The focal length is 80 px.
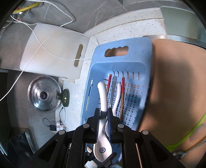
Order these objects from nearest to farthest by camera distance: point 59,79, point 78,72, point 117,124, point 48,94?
point 117,124 < point 78,72 < point 48,94 < point 59,79

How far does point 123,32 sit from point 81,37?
0.260 meters

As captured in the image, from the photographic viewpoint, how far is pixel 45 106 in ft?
1.634

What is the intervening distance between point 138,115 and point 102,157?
0.122 m

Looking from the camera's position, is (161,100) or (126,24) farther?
(126,24)

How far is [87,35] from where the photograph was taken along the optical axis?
1.312ft

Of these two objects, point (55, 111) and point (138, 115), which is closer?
point (138, 115)

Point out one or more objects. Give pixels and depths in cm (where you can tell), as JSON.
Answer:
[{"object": "green spoon", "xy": [190, 133]}, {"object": "basket", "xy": [140, 51], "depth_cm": 13.4}]

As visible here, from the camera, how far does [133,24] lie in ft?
0.733

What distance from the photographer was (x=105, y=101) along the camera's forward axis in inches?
4.45

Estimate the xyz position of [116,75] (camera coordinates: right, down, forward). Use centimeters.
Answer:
(4.2, -4.7, 25.6)

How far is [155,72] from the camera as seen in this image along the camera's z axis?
0.157 m

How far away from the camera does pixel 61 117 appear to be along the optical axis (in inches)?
23.17

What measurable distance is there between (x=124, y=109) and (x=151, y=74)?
0.125m

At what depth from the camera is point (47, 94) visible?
0.492 meters

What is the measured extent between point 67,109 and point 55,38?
0.458m

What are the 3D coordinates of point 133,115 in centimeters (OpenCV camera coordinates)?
(8.5, 7.2, 20.1)

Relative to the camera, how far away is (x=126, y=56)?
6.11 inches
